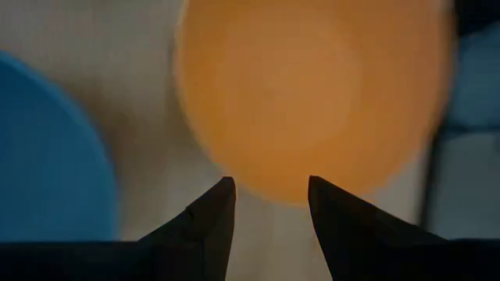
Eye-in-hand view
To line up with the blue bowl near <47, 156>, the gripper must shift left.
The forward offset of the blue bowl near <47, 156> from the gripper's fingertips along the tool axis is 2.4 inches.
